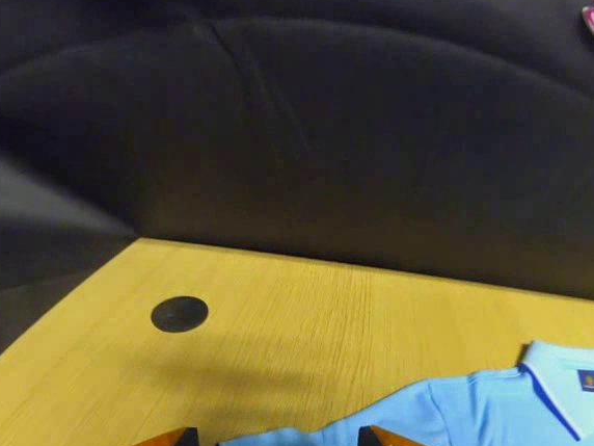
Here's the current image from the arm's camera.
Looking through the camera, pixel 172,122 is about 25.5cm away.
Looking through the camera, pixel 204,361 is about 22.4cm away.
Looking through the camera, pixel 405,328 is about 26.8cm away.
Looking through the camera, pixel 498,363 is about 23.2cm away.
